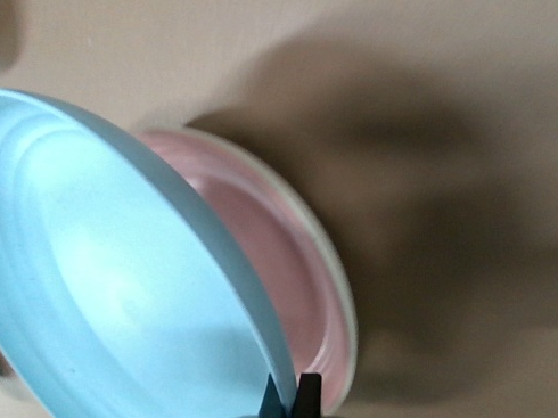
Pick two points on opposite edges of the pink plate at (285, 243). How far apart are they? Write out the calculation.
Real size ~ 14.7 cm
Edge pixels: (194, 130), (354, 368)
Size in the image = sqrt((354 - 194)**2 + (368 - 130)**2) = 287 px
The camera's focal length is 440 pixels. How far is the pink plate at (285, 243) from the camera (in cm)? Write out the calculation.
Depth = focal length * real size / size in the image = 440 * 14.7 / 287 = 22.5 cm
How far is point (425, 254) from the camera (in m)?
0.205
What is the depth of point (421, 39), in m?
0.168
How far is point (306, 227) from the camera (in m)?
0.212
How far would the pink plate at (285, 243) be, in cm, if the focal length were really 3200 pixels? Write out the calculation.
Depth = focal length * real size / size in the image = 3200 * 14.7 / 287 = 163.9 cm
